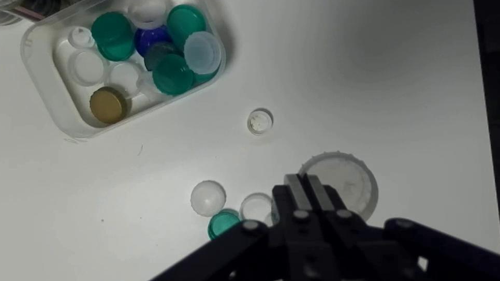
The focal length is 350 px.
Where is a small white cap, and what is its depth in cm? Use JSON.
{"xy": [260, 121], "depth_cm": 39.7}
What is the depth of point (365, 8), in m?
0.38
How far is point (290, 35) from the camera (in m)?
0.38
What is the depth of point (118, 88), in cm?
38.9
